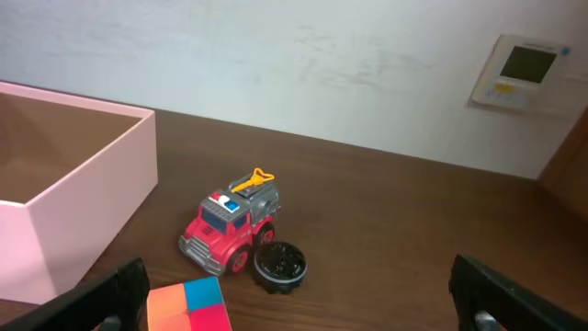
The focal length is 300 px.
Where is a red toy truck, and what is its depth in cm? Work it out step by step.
Position in the image: (231, 226)
Endpoints: (194, 260), (274, 185)
Span in the image = sqrt((274 - 194)**2 + (260 - 185)**2) = 110 px
Actual span ~ 10.6 cm
Distance = focal length * actual span / span in the image = 300 * 10.6 / 110 = 28.9 cm
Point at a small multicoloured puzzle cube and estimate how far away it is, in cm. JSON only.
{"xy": [186, 308], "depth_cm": 20.3}
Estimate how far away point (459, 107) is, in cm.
57.7
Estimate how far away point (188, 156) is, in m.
0.476
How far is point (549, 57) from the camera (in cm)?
50.5
